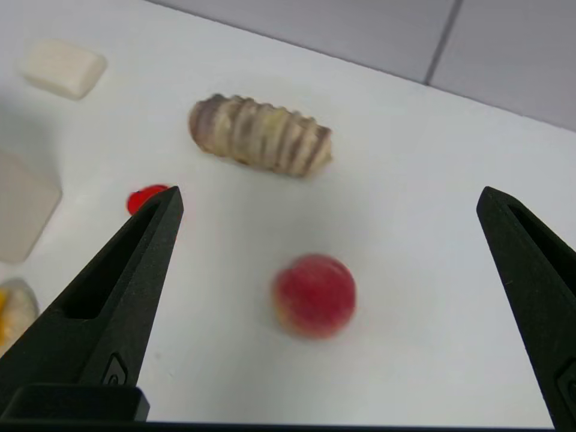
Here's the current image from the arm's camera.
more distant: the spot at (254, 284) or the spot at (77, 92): The spot at (77, 92).
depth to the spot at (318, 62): 18.8 inches.
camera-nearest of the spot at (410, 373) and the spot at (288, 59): The spot at (410, 373).
